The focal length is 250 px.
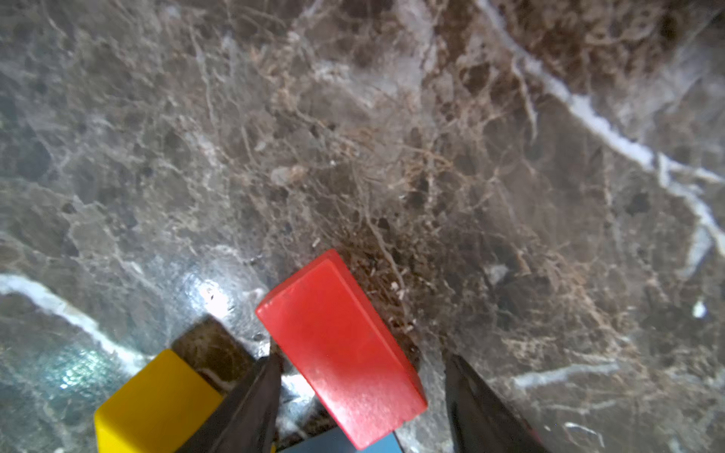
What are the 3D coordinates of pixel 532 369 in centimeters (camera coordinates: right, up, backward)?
(7.0, -5.4, -10.2)

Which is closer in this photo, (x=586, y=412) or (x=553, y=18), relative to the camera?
(x=553, y=18)

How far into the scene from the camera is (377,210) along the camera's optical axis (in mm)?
91

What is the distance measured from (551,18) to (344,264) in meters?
0.102

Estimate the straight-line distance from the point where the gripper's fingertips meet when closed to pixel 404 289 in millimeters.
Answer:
33

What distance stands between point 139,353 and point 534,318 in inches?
6.04

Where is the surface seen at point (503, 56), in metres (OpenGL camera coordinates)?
(0.048, 0.052, -0.083)

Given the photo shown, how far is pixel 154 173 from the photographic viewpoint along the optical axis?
0.287 ft

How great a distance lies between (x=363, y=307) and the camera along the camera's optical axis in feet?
0.273

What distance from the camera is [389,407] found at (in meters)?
0.087

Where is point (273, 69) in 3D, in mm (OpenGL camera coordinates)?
(-28, 48, -83)

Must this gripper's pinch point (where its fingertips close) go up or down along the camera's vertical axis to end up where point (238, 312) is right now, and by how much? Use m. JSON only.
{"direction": "up", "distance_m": 0.020}

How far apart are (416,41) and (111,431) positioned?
140mm

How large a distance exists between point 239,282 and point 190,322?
0.081ft

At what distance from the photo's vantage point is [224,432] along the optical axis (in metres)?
0.062

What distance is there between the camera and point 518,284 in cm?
9.6

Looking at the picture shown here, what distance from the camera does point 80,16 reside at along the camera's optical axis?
8.0cm

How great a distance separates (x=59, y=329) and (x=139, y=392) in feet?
0.160

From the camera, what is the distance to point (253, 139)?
0.086 metres

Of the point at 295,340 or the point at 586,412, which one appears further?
the point at 586,412

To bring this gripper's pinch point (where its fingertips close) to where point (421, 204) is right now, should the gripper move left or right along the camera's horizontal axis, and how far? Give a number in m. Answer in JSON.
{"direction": "right", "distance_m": 0.022}

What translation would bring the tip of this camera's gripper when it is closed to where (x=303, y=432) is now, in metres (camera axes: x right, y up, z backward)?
(-0.023, -0.030, -0.009)

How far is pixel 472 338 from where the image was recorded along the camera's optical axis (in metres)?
0.099

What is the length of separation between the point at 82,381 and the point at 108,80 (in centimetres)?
10.7
